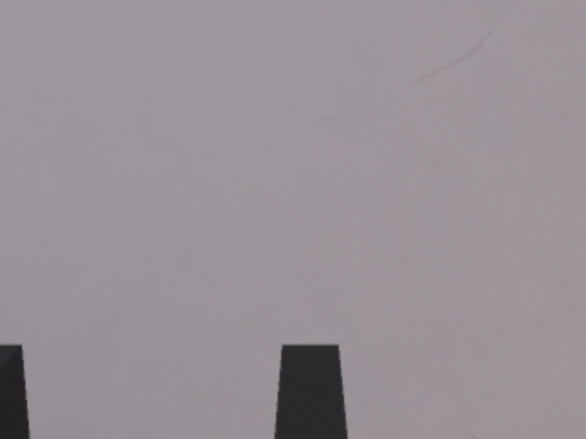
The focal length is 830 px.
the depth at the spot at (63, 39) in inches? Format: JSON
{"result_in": 9.4}

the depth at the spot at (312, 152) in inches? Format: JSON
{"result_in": 10.0}

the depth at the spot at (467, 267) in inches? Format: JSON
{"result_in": 10.4}

